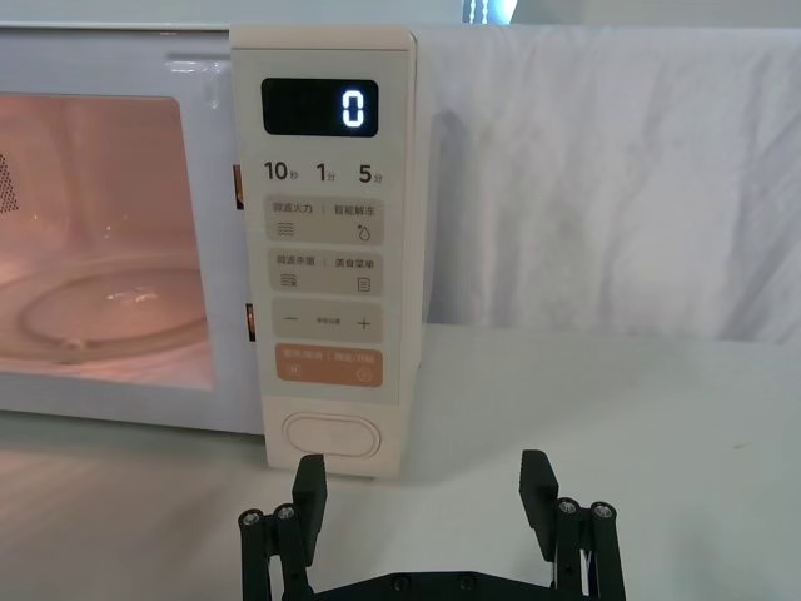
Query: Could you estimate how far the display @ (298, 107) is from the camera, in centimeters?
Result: Looking through the camera, the display @ (298, 107) is about 22.1 centimeters away.
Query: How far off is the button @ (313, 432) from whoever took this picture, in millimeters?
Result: Looking through the camera, the button @ (313, 432) is about 287 millimeters away.
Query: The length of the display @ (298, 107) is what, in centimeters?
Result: The span of the display @ (298, 107) along its longest direction is 5.2 centimeters.
